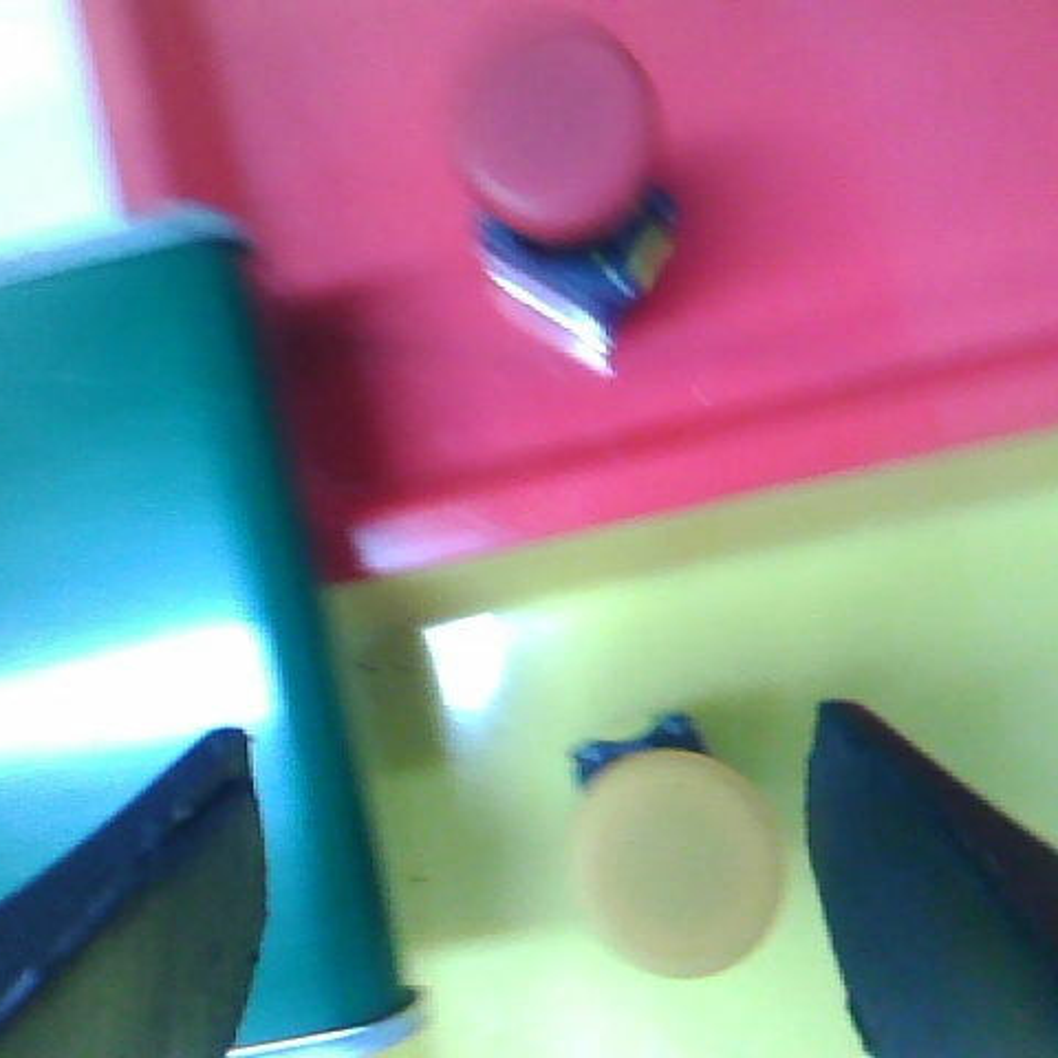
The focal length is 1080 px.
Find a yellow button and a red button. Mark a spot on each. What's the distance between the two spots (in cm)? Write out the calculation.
Yellow button: pixel (677, 854), depth ≈ 18.9 cm
Red button: pixel (556, 142), depth ≈ 19.4 cm
Gap across the image ≈ 12.7 cm
Depth gap = 19.4 − 18.9 = 0.5 cm
Distance = √(gap across the image² + depth gap²) = √(12.7² + 0.5²) = 12.7 cm
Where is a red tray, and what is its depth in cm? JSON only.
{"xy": [957, 232], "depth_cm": 26.7}
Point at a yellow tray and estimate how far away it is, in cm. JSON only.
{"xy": [1021, 600], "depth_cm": 26.2}
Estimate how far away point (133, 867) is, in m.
0.085
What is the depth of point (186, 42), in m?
0.266
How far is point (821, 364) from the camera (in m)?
0.267
